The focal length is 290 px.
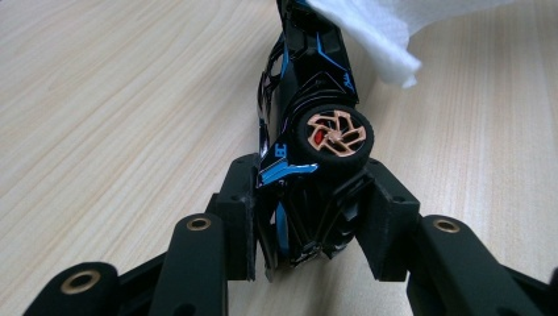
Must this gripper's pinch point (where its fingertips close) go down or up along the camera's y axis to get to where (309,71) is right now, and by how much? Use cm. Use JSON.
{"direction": "up", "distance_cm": 3.6}

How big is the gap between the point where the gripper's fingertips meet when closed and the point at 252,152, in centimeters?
5.5

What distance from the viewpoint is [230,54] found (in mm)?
217

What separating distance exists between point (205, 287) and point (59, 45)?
0.938 ft

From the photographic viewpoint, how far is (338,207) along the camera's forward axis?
0.251 feet

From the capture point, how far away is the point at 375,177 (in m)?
0.08

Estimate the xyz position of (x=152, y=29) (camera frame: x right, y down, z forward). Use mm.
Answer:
(-111, -112, 247)

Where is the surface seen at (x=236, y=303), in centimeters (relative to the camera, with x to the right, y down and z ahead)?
(-1.8, 5.9, 11.6)

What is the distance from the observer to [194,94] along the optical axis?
194 millimetres

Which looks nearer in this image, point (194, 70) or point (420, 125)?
point (420, 125)

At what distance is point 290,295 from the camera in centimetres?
11.7

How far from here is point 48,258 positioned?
0.436ft

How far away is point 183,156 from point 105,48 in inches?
5.72

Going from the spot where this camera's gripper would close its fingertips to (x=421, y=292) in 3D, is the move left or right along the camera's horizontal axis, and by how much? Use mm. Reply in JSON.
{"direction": "right", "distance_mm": 23}

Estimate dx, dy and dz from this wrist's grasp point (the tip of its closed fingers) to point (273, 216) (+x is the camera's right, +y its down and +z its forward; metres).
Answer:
(-0.011, 0.010, -0.027)

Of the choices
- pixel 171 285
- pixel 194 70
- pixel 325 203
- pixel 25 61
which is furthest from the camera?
pixel 25 61

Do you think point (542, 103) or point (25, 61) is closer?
point (542, 103)

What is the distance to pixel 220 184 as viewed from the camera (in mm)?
150

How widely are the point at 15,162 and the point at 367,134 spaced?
205mm

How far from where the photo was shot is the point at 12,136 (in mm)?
182

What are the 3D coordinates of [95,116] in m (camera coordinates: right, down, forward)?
(-0.121, -0.028, 0.187)

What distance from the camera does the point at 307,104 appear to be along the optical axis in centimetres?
8.1

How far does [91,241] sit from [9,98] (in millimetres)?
150

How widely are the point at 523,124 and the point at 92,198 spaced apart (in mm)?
241

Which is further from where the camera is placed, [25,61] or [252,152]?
[25,61]

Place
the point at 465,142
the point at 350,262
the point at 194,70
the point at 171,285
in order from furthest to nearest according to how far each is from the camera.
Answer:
the point at 194,70
the point at 465,142
the point at 350,262
the point at 171,285

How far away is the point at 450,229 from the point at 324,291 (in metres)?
0.07
